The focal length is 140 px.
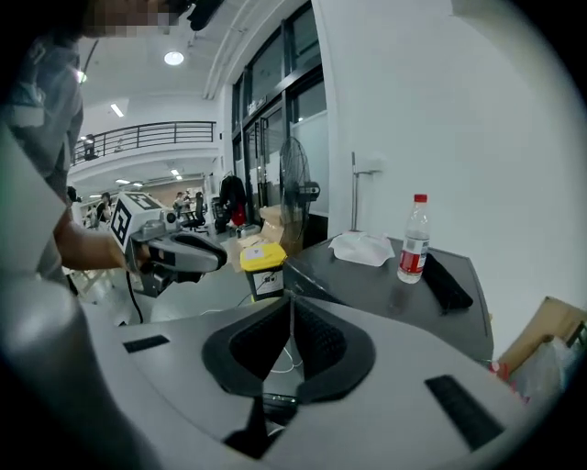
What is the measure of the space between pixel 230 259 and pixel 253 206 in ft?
4.89

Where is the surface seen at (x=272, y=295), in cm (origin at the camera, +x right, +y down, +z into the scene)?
(-19.5, 55.2, 113.7)

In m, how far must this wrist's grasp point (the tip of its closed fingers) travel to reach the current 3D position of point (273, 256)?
1.00

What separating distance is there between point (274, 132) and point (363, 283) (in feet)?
7.81

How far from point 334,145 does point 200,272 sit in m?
1.14

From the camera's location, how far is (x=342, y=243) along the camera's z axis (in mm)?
446

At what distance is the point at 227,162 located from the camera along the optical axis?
340.9cm

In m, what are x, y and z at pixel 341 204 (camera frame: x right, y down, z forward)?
(0.356, -0.212, 1.027)

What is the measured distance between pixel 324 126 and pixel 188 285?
2480 millimetres

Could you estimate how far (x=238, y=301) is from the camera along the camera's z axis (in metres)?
1.31

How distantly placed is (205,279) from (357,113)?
232.4 centimetres

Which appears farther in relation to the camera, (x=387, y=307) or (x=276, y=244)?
(x=276, y=244)

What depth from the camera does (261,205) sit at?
2619 millimetres

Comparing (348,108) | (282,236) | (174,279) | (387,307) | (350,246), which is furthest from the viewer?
(282,236)

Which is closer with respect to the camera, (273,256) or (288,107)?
(273,256)

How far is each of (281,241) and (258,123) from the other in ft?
7.35

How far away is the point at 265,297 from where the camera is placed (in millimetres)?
1117

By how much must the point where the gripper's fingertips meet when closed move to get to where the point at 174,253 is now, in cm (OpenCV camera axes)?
(-13.8, -2.6, 2.9)

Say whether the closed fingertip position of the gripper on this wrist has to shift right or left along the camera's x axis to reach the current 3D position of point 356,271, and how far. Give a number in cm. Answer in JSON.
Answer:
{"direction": "right", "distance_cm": 18.6}

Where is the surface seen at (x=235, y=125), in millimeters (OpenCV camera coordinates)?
(-1659, -2942, 3107)

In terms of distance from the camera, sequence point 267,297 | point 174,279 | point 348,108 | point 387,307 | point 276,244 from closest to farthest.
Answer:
point 174,279 → point 387,307 → point 348,108 → point 267,297 → point 276,244

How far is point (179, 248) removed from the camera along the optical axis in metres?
0.14

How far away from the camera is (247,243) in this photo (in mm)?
1386

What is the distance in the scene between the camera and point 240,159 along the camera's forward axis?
329.4 cm

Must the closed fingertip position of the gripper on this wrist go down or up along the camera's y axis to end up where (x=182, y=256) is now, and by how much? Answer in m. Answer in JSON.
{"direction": "up", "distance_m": 0.023}

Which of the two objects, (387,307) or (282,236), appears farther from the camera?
(282,236)

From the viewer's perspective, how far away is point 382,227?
2.770ft
